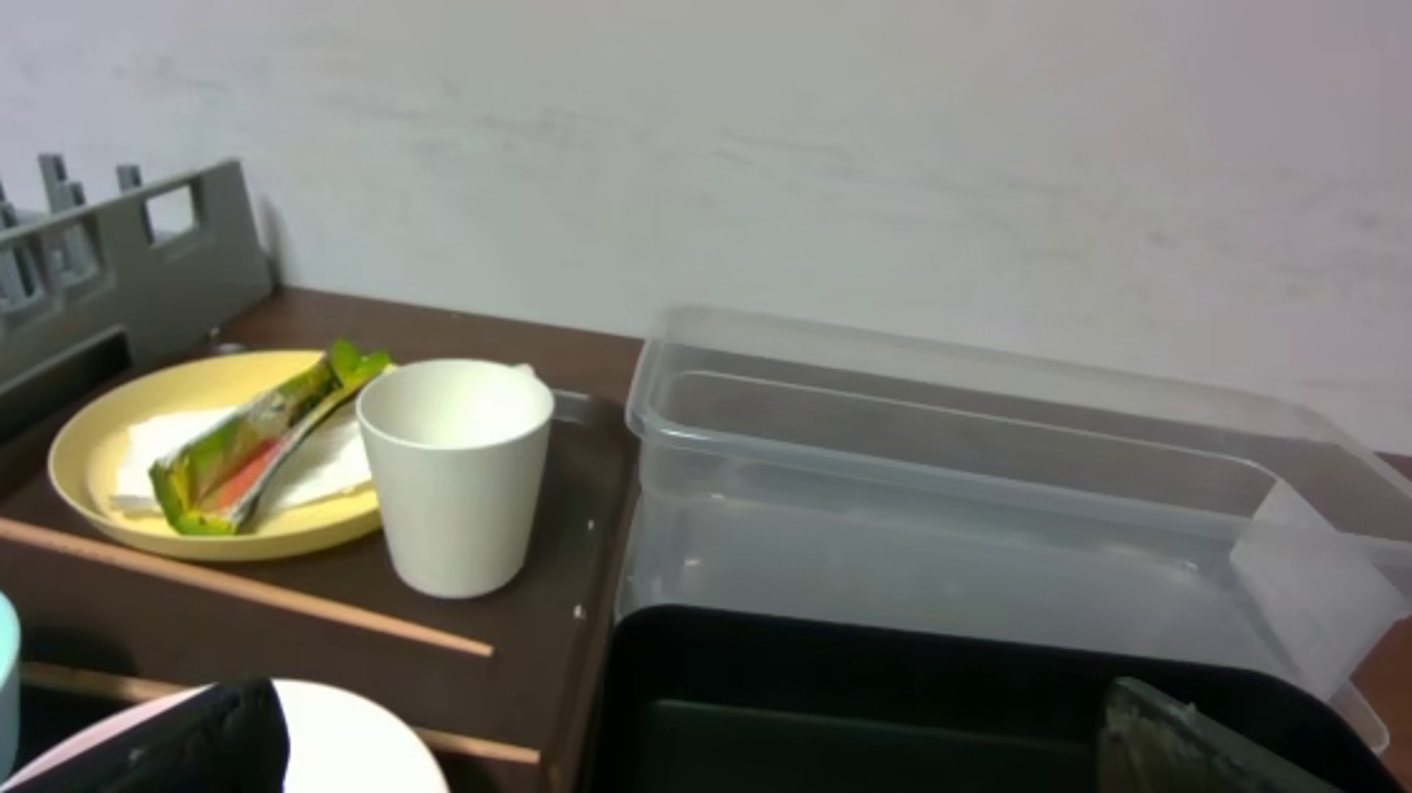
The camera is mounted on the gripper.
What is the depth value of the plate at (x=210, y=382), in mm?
465 mm

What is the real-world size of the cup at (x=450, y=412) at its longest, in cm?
10.2 cm

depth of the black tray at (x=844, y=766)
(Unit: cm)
30.1 cm

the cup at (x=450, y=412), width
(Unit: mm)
64 mm

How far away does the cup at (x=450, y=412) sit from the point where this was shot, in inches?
14.2 in

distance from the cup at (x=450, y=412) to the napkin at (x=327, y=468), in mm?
95 mm

